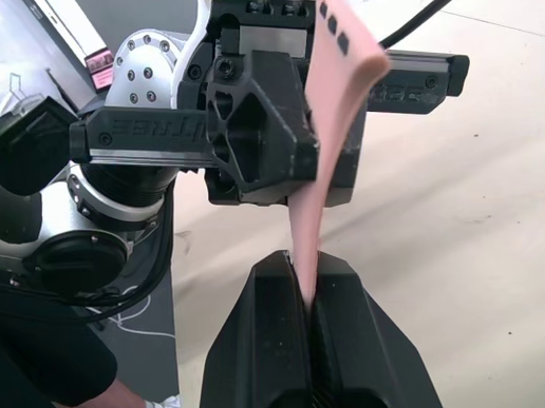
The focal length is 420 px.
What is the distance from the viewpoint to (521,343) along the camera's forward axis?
0.205m

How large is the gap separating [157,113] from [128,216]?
15.9cm

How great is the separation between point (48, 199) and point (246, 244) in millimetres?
156

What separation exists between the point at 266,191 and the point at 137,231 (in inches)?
8.99

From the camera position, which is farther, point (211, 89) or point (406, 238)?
point (406, 238)

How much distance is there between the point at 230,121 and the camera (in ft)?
0.316

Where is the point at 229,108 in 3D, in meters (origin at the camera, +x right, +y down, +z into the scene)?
(-0.011, -0.023, 0.102)

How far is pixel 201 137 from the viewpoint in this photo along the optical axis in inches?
5.13

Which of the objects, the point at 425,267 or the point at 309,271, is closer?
the point at 309,271

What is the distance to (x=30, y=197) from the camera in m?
0.274

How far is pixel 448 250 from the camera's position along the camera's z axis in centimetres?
26.2

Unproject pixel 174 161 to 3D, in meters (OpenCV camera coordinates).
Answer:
(-0.032, -0.014, 0.133)

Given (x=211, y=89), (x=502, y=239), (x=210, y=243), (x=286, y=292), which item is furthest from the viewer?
(x=210, y=243)

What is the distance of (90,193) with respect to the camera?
0.855 feet

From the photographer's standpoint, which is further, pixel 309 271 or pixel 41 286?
pixel 41 286

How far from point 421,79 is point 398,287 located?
15.7cm

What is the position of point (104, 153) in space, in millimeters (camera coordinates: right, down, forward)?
(-53, -16, 129)

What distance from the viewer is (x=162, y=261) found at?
308 mm

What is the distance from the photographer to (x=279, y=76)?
0.283 ft

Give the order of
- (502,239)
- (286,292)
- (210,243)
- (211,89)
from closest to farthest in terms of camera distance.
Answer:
(286,292) → (211,89) → (502,239) → (210,243)

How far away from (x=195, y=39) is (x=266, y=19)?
25 millimetres

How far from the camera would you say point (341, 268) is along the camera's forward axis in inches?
3.09

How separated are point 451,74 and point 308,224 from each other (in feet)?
0.288
